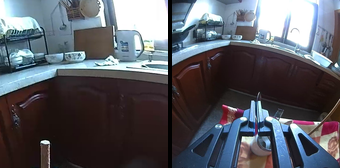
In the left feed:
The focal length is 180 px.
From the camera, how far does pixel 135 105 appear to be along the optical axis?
2.958 ft

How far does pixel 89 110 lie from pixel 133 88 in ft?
1.05

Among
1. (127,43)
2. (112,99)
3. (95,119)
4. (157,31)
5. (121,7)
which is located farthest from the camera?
(121,7)

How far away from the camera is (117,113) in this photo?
0.97 m

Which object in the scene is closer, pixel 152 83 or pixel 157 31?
pixel 152 83

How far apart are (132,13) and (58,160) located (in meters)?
1.34

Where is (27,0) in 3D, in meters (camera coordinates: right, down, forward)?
(-0.497, -0.866, 1.596)

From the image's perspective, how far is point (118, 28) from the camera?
4.993ft

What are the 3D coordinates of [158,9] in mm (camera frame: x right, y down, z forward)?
(622, -623, 1281)

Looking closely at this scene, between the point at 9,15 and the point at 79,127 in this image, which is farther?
the point at 9,15

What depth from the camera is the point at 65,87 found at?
1.12 m

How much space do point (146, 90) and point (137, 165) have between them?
0.45 m

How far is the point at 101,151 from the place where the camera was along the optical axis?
109.0cm

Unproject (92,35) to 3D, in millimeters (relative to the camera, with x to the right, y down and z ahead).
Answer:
(87, -422, 1526)

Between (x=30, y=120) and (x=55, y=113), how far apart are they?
21.9cm

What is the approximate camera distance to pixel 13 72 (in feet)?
4.08

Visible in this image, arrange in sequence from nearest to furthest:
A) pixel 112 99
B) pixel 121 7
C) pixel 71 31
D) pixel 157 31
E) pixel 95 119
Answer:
pixel 112 99 → pixel 95 119 → pixel 157 31 → pixel 121 7 → pixel 71 31

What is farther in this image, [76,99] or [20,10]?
[20,10]

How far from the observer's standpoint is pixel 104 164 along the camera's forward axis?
1.11 meters

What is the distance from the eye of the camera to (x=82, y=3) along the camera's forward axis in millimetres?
1473

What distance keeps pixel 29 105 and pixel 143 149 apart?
2.252 feet

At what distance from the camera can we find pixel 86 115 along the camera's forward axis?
1.09m

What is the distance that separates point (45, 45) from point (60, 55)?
0.20 meters
